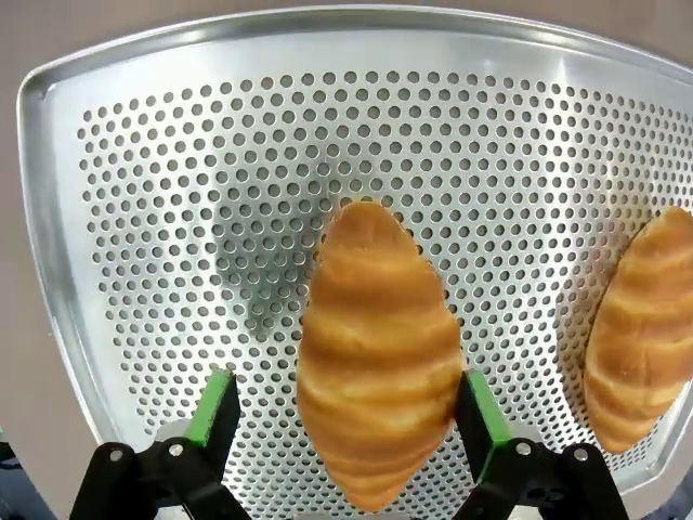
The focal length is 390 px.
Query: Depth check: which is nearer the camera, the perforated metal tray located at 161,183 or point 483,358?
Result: The perforated metal tray located at 161,183
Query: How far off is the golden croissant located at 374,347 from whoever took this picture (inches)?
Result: 5.0 inches
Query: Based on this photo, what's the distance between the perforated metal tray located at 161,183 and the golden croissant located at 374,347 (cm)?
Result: 10.5 centimetres
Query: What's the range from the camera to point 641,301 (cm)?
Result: 14.7 centimetres
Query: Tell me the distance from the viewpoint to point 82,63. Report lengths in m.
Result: 0.122 metres
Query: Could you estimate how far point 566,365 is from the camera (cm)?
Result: 18.5 centimetres
